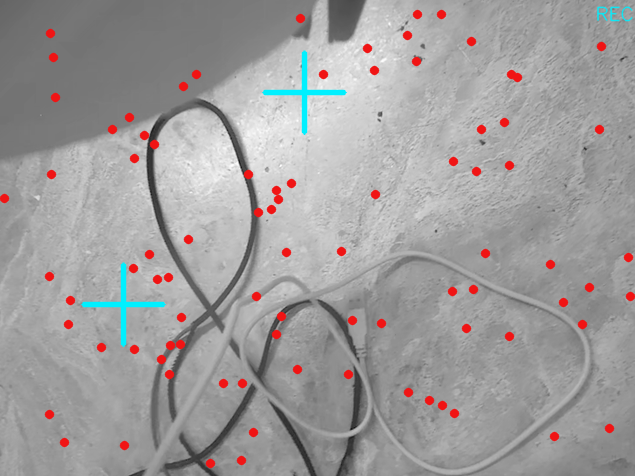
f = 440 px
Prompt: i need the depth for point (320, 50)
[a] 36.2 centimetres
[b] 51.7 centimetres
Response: a

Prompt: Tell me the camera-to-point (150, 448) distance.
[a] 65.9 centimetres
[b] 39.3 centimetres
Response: b

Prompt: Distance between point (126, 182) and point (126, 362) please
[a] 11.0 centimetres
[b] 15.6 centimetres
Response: b

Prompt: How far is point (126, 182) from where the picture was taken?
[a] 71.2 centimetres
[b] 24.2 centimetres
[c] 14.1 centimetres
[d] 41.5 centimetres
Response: d

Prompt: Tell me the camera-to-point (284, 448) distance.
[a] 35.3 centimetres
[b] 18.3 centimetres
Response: a

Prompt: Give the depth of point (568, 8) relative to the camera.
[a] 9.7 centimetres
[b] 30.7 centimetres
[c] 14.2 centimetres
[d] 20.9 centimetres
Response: b

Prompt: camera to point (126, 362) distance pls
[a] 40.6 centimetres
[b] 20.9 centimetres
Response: a

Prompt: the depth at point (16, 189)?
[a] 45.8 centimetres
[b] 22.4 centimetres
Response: a

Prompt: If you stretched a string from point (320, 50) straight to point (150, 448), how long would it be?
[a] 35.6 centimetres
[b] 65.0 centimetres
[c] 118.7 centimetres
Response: a

